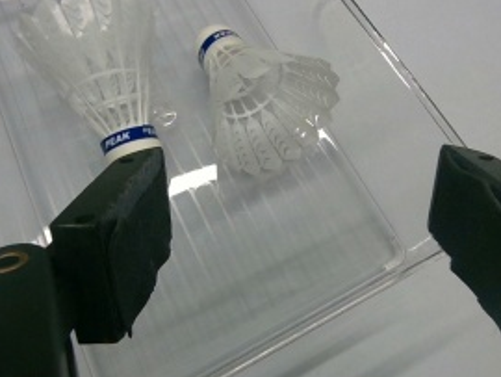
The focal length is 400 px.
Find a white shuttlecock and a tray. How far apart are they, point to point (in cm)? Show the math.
White shuttlecock: at (273, 97), depth: about 21.4 cm
Tray: at (295, 240), depth: about 19.9 cm
Offset in the image plane: about 7.5 cm
Depth offset = 21.4 - 19.9 = 1.5 cm
Total distance = sqrt(offset in the image plane^2 + depth offset^2) = sqrt(7.5^2 + 1.5^2) = 7.6 cm
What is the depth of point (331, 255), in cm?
19.8
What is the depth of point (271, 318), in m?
0.18
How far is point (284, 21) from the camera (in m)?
0.25
